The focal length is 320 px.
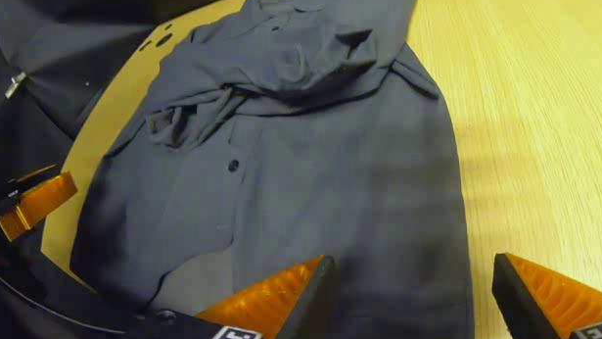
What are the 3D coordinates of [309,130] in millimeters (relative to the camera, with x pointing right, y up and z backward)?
(8, 42, -301)

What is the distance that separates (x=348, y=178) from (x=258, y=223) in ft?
0.293

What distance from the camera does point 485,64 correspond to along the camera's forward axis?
0.859 feet

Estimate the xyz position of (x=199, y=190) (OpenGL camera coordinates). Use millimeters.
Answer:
(-108, -27, -318)

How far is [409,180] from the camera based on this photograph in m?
0.230

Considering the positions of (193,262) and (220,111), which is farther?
(220,111)

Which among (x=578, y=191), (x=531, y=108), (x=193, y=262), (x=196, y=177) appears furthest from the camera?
(x=196, y=177)

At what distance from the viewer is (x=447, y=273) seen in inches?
7.22

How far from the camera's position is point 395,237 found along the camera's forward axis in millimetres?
213

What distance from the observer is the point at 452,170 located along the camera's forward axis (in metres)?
0.216

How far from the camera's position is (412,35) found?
0.330 metres

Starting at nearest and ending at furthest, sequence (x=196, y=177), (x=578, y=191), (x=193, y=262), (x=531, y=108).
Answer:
(x=578, y=191) < (x=531, y=108) < (x=193, y=262) < (x=196, y=177)

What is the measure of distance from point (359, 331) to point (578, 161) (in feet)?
0.728

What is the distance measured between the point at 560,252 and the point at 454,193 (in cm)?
9.4

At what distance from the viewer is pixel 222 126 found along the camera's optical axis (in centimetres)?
35.2

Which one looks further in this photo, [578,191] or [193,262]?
[193,262]

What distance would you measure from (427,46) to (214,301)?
14.59 inches

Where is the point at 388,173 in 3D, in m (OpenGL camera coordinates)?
(0.068, -0.004, -0.241)

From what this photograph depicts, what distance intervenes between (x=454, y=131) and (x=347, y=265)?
0.503ft

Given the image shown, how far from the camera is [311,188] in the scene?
265 millimetres

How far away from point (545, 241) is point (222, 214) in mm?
269

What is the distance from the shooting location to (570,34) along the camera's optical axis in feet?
0.744

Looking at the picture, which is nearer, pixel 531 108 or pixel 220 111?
pixel 531 108
